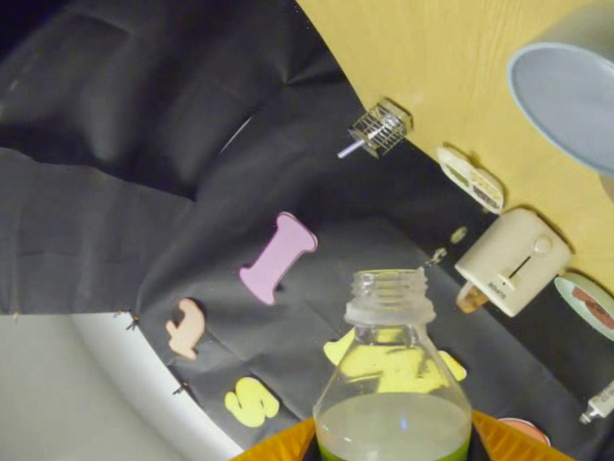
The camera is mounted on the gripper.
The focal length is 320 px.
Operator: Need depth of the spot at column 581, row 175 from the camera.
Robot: roughly 22 centimetres
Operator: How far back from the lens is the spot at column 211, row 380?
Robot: roughly 112 centimetres
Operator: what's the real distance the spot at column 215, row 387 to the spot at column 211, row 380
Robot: roughly 4 centimetres
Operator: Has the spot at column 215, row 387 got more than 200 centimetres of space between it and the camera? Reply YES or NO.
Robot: NO
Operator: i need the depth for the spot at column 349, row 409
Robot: roughly 9 centimetres
